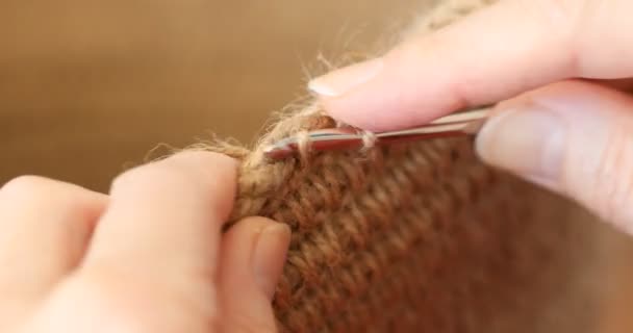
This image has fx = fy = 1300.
**Question:** Say the depth of the metal knitting needle located at <384, 137>. (in centimeters) Just the number.
**Answer:** 21.1

